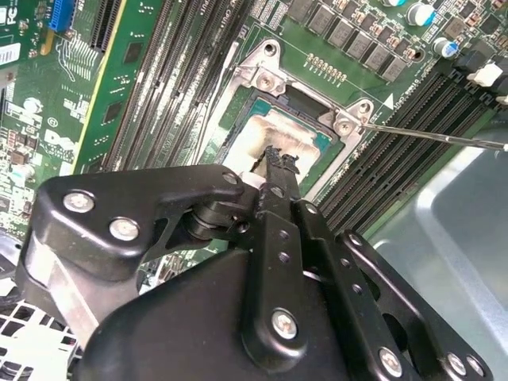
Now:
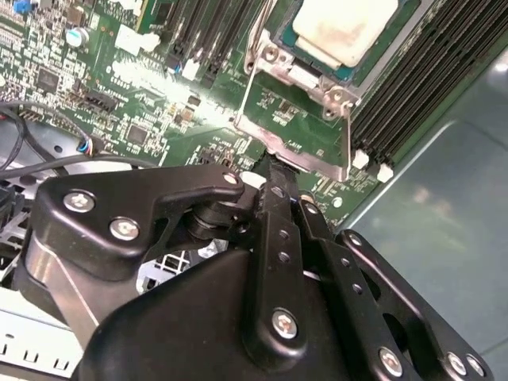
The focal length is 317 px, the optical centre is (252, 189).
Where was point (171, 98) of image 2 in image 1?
hidden
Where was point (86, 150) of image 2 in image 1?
hidden
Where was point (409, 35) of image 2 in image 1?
[337, 171]
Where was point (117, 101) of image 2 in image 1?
hidden
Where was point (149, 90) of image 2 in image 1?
hidden
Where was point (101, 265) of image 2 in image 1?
on the gripper
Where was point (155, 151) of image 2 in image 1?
hidden
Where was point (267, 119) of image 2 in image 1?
hidden
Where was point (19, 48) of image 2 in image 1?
out of view
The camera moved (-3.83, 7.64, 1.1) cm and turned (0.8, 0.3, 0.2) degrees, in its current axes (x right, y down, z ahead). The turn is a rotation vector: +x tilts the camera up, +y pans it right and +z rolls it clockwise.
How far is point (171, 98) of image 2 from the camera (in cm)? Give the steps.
In image 1: hidden, so can't triangulate
Depth ≈ 19.2 cm
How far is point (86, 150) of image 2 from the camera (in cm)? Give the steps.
In image 1: hidden, so can't triangulate
Depth ≈ 19.0 cm
